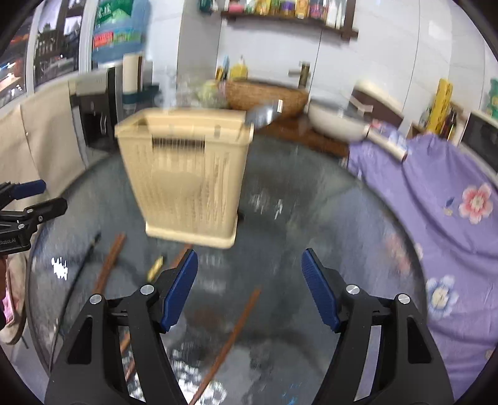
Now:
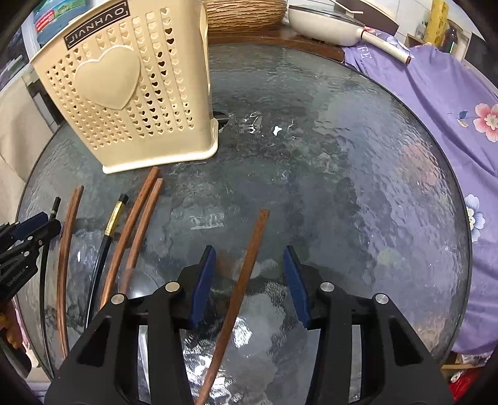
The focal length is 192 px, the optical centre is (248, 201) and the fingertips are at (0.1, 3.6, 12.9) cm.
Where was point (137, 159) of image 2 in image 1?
[177, 229]
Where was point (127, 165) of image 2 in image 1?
[167, 230]
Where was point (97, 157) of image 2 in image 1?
[144, 215]
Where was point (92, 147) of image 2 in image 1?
[144, 209]
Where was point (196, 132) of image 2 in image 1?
[225, 227]
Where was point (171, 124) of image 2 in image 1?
[209, 217]
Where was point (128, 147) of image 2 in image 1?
[173, 219]
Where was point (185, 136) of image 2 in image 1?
[217, 227]
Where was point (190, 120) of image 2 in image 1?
[223, 218]
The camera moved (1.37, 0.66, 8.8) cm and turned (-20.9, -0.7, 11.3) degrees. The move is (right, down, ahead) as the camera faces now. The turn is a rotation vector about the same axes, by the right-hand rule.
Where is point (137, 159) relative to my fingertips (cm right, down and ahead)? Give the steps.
In image 1: (177, 229)
Lens distortion: too large to triangulate
Depth by eye ≈ 16.3 cm
Right of the camera ≈ -10.9 cm
Down from the camera ≈ -4.1 cm
From the fingertips = (right, down, depth) − fingertips = (-10.9, -4.1, 16.3) − (0.1, 3.6, 12.9) = (-11.0, -7.7, 3.4) cm
Between the fingers? no
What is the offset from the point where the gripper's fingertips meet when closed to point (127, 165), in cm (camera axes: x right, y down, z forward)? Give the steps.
In image 1: (167, 230)
Lens distortion: too large to triangulate
Depth by eye ≈ 16.5 cm
Right of the camera ≈ -12.4 cm
Down from the camera ≈ -3.6 cm
From the fingertips = (right, down, depth) − fingertips = (-12.4, -3.6, 16.5) − (0.1, 3.6, 12.9) = (-12.5, -7.2, 3.6) cm
Between the fingers? no
